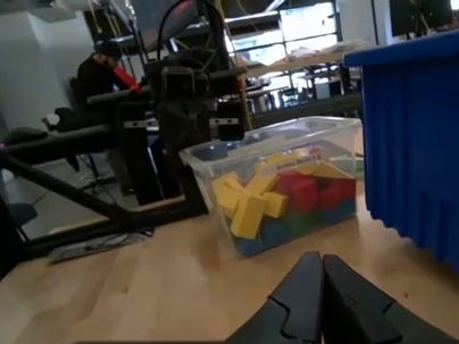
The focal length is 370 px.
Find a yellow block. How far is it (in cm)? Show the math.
Position in the image: (252, 203)
Endpoints: (242, 237), (254, 195)
Span in the image = √((254 - 242)² + (237 - 195)²) = 44 px
Real span ≈ 6.4 cm
Depth = focal length × real span / span in the image = 370 × 6.4 / 44 = 53.8 cm
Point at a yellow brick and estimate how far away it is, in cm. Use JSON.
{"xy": [325, 170], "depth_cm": 57.0}
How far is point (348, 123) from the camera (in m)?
0.572
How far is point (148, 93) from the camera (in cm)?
61.7
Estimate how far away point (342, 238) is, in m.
0.543
